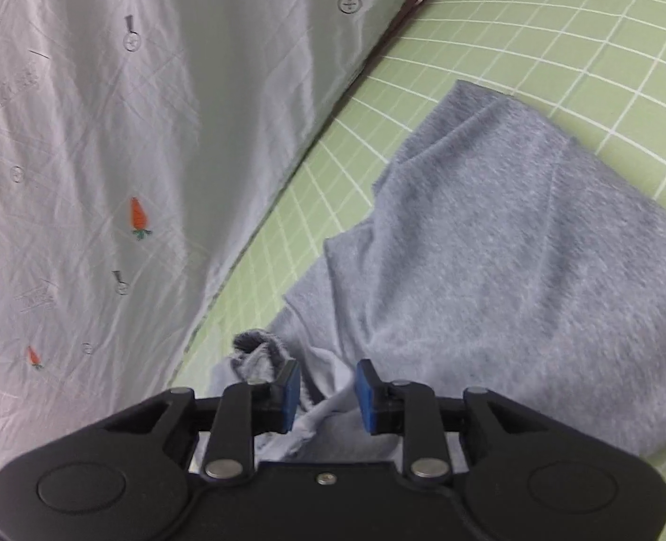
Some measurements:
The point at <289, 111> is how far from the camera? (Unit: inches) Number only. 17.6
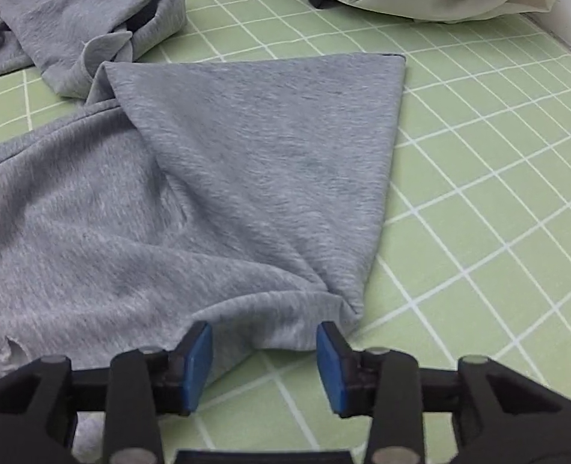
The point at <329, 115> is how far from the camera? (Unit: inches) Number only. 11.6
